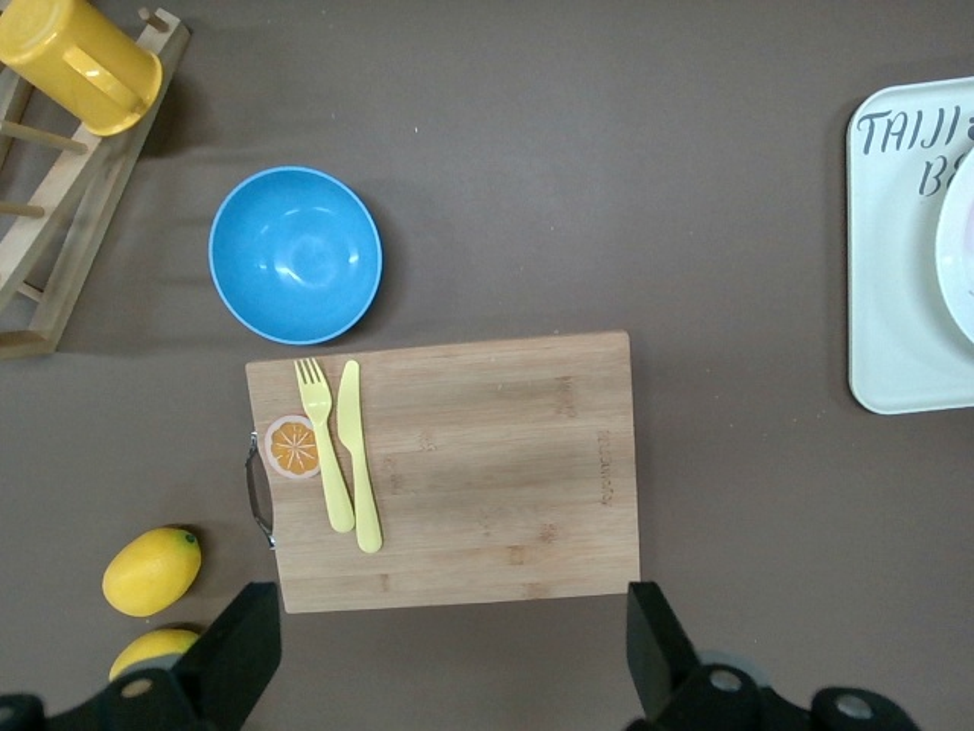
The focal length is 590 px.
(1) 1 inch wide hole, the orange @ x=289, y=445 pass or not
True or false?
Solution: false
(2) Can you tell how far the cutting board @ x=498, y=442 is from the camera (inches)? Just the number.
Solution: 20.2
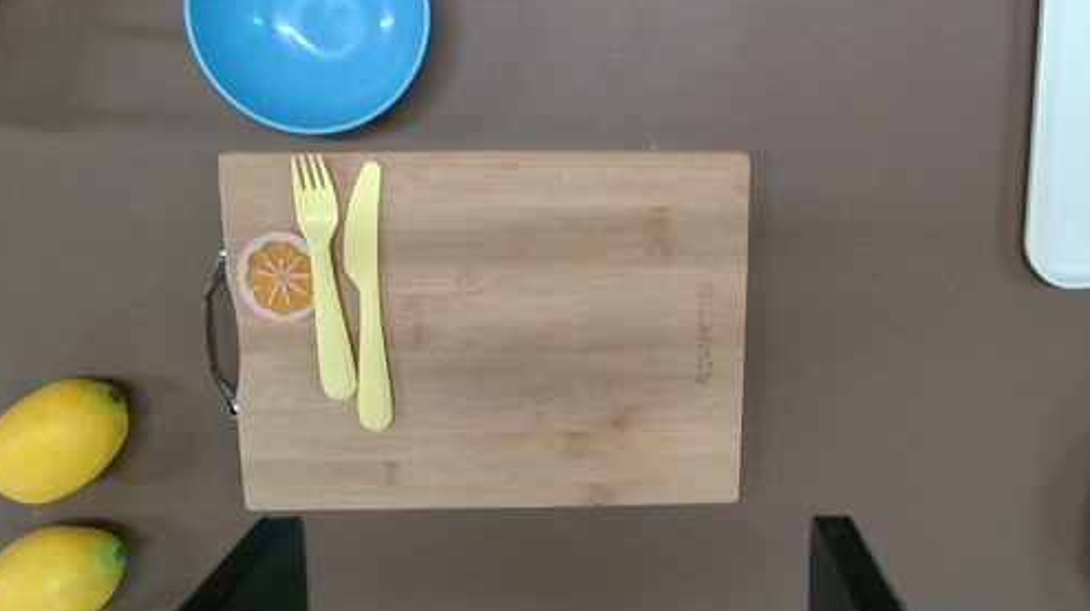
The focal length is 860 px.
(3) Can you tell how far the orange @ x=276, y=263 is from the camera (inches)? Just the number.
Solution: 20.9
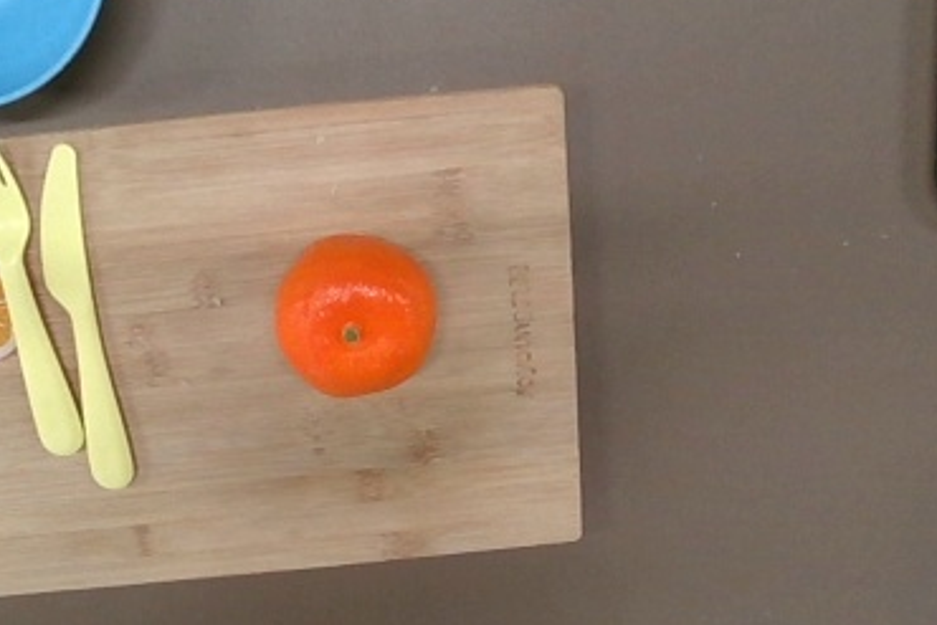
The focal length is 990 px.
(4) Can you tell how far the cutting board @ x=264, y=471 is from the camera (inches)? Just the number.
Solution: 20.0
